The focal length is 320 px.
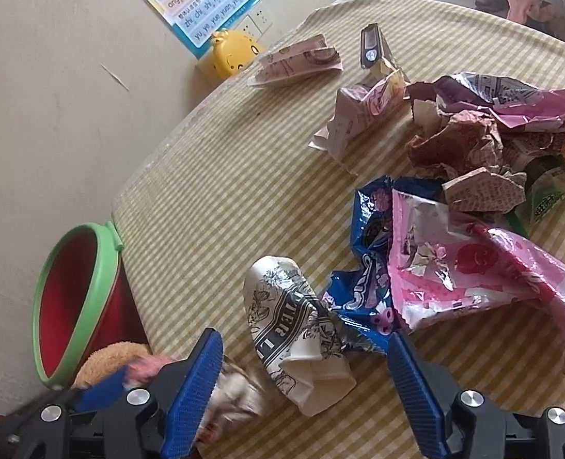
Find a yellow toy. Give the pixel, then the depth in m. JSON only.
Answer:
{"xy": [232, 53], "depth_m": 0.714}

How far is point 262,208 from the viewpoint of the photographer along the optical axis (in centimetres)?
27.8

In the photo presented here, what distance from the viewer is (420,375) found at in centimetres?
8.0

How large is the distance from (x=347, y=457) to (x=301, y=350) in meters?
0.08

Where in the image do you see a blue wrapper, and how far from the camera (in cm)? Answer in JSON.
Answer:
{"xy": [366, 239], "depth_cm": 18.7}

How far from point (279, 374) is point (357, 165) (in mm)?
168

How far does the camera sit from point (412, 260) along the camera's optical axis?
15.1 centimetres

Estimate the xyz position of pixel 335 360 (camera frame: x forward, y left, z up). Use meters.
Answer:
(0.159, -0.028, -0.071)

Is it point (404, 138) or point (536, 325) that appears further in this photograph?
point (404, 138)

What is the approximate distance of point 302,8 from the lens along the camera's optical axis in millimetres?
975

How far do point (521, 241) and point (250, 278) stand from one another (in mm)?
159

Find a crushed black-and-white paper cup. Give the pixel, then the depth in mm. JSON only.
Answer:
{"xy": [299, 353], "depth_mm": 158}

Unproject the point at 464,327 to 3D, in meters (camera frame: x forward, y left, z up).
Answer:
(0.156, -0.105, -0.055)

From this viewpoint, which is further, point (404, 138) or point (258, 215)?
point (258, 215)

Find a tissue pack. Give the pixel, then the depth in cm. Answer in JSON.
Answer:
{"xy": [299, 61], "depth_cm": 32.6}

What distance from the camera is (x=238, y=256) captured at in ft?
0.87

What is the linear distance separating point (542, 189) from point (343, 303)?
0.463ft

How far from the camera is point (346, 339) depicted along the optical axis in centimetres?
15.9

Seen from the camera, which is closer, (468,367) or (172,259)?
(468,367)

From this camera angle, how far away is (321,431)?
0.17 meters

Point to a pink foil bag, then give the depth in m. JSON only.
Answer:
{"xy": [485, 281], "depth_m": 0.135}

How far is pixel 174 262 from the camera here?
299 millimetres
